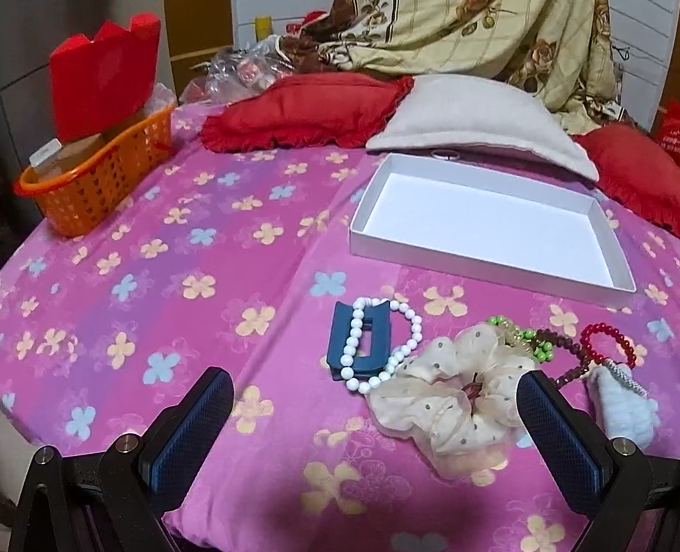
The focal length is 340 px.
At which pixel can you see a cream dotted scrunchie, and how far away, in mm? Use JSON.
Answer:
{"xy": [457, 394], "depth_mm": 220}

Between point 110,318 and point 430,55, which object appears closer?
point 110,318

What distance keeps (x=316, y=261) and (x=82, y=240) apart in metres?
0.388

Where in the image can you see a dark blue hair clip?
[359,342]

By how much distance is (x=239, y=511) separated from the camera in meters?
0.191

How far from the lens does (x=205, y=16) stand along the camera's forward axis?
101.1cm

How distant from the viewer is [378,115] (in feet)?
1.895

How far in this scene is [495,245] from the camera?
380mm

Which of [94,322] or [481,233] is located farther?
[481,233]

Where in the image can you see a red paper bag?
(101, 73)

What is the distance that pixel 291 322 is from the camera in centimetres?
31.0

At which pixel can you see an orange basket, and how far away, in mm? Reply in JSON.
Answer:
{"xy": [96, 184], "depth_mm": 410}

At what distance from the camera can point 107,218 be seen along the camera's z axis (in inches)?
17.76

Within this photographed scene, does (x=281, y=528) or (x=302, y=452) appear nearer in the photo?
(x=281, y=528)

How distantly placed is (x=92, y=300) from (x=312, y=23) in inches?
40.54

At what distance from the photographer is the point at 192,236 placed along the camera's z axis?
41.5 centimetres

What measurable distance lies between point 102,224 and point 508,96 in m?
0.749

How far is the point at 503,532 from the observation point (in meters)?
0.167

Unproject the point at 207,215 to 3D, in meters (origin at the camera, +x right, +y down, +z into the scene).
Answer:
(-0.184, -0.083, 0.446)

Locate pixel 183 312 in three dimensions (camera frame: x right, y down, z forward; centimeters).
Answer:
(-16.2, 3.6, 32.5)

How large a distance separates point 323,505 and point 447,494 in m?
0.087
